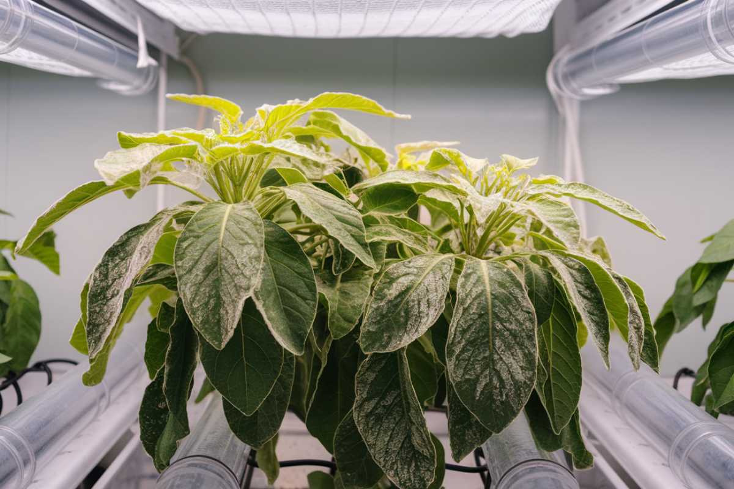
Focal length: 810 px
Set the gripper width for the large green leaf located at (492, 343): how wide is it? -> 7 cm
Give me the range from the camera to the large green leaf located at (492, 343). -> 66 cm
How long is it, the large green leaf located at (492, 343)? -> 14 cm
